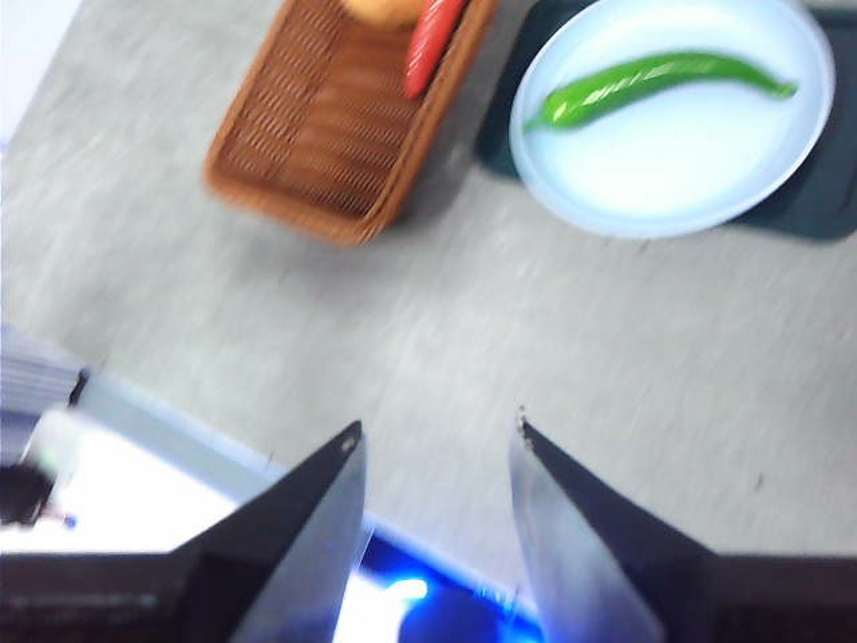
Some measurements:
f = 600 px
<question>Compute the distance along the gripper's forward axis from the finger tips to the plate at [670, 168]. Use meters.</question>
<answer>0.308m</answer>
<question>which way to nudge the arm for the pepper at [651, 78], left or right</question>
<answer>right</answer>
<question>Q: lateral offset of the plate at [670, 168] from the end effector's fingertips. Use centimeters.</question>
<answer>right 15.9cm</answer>
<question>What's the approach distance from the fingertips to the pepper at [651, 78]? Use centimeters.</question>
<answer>32.7cm</answer>
